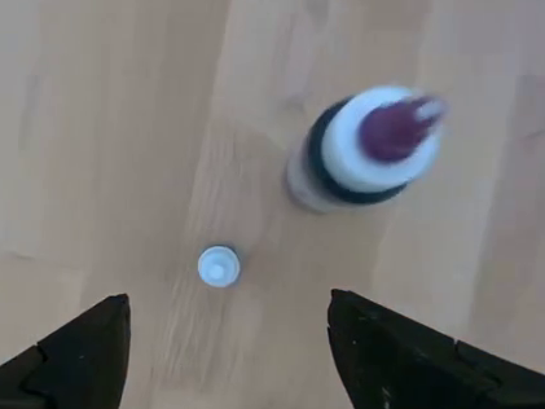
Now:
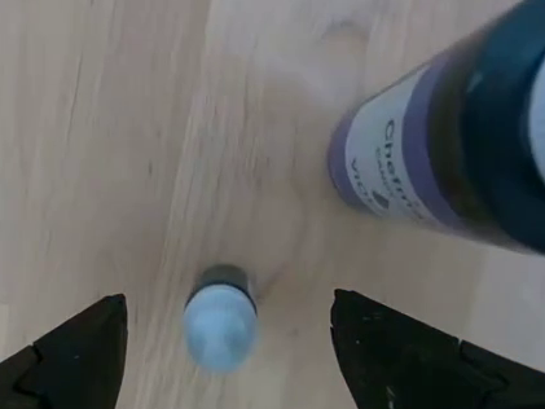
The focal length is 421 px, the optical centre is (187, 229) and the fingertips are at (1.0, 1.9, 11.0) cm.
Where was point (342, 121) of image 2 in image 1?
[292, 157]
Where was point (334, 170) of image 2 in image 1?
[286, 184]
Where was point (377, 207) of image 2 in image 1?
[318, 206]
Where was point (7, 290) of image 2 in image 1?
[81, 259]
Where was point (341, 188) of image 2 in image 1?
[294, 196]
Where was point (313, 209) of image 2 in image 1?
[276, 207]
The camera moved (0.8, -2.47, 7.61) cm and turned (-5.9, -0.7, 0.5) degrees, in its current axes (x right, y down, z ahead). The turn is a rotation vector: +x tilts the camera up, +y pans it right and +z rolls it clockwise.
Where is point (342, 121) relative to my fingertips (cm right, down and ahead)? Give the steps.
Match in image 1: (292, 157)
Lens distortion: small
Corrected for the turn = (292, 157) rotated by (5.9, 0.7, -0.5) degrees = (299, 110)
Parallax in x = 299 − 342 = -43 px
Pixels from centre = 299 − 187 = 112 px
Depth = (focal length × move right − pixels from centre × move ahead) ÷ parallax = (421 × 0.8 − 112 × 7.61) ÷ (-43) = (336.8 − 852.32) ÷ (-43) = -515.52 ÷ (-43) = 12.0 cm
Right of the camera = (x − centre x) × depth ÷ focal length = (342 − 187) × 12.0 ÷ 421 = 4.4 cm
Down from the camera = (y − centre y) × depth ÷ focal length = (121 − 229) × 12.0 ÷ 421 = -3.1 cm
Offset = (right, down, depth) − fingertips = (4.4, -3.1, 12.0) − (1.0, 1.9, 11.0) = (3.4, -5.0, 1.0) cm
Between the fingers? no
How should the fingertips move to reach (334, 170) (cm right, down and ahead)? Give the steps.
Match in image 1: (286, 184)
Lens distortion: small
Corrected for the turn = (286, 184) rotated by (5.9, 0.7, -0.5) degrees = (293, 138)
Parallax in x = 293 − 334 = -41 px
Pixels from centre = 293 − 187 = 106 px
Depth = (focal length × move right − pixels from centre × move ahead) ÷ parallax = (421 × 0.8 − 106 × 7.61) ÷ (-41) = (336.8 − 806.66) ÷ (-41) = -469.86 ÷ (-41) = 11.5 cm
Right of the camera = (x − centre x) × depth ÷ focal length = (334 − 187) × 11.5 ÷ 421 = 4.0 cm
Down from the camera = (y − centre y) × depth ÷ focal length = (170 − 229) × 11.5 ÷ 421 = -1.6 cm
Offset = (right, down, depth) − fingertips = (4.0, -1.6, 11.5) − (1.0, 1.9, 11.0) = (3.0, -3.5, 0.5) cm
Between the fingers? no
